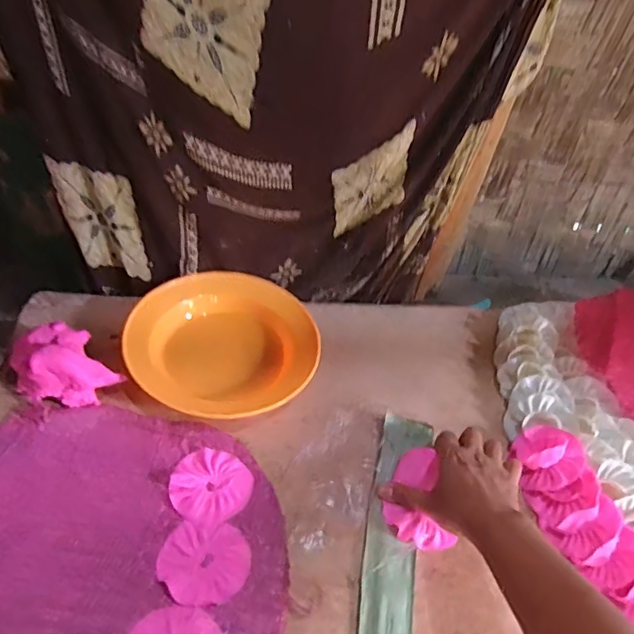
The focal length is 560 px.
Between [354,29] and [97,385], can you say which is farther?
[97,385]

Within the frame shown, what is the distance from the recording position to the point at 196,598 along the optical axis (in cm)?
48.4

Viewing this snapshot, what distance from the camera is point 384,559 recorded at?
525 millimetres

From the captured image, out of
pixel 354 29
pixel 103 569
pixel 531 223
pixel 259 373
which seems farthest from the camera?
pixel 531 223

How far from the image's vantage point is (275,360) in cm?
67.7

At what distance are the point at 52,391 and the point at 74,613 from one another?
0.220 metres

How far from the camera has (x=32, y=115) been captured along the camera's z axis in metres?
0.571

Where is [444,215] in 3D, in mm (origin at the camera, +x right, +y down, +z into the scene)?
(156, -124, 694)

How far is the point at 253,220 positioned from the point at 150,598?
42.1 cm

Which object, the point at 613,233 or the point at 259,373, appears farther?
the point at 613,233

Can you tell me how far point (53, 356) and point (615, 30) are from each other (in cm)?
76.4

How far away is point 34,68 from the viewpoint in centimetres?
53.4

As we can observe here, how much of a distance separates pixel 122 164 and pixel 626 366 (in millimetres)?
635

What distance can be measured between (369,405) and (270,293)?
0.604ft

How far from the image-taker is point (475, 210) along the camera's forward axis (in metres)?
0.902

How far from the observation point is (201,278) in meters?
0.702

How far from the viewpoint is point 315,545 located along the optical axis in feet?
1.724

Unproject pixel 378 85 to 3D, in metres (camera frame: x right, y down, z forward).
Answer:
(0.063, -0.236, 0.578)

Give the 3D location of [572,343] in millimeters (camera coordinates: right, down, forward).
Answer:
(326, 34, 719)

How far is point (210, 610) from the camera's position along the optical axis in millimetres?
481

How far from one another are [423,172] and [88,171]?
14.63 inches

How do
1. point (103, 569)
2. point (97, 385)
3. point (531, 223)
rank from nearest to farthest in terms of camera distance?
point (103, 569), point (97, 385), point (531, 223)

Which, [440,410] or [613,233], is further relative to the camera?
[613,233]
